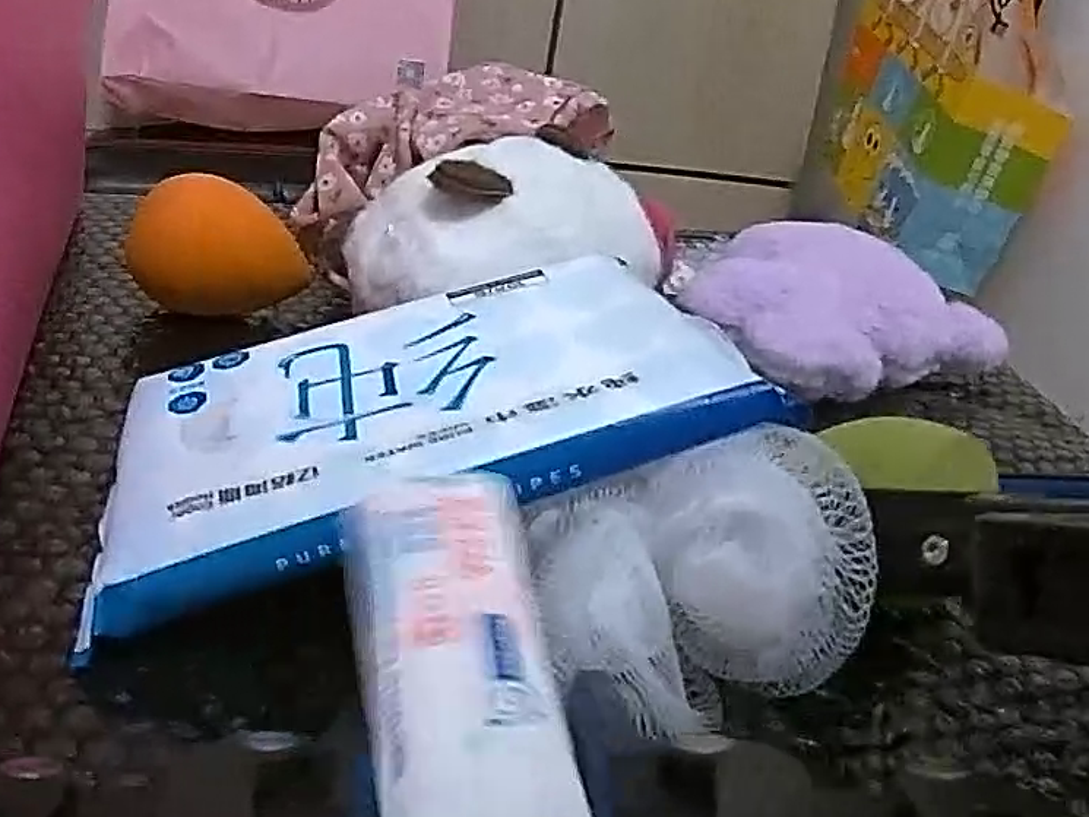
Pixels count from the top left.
Sweeping the small white tissue pack at (462,694) away from the orange egg-shaped sponge means moving it which way in the image, right or left?
Right
Tap the blue-and-white wipes pack at (404,417) on its left side, camera view. Does the blue-and-white wipes pack at (404,417) end up farther or closer, relative to the orange egg-shaped sponge?
Farther
Rotate this image 180 degrees: would the small white tissue pack at (462,694) then appear lower than the orange egg-shaped sponge?
No
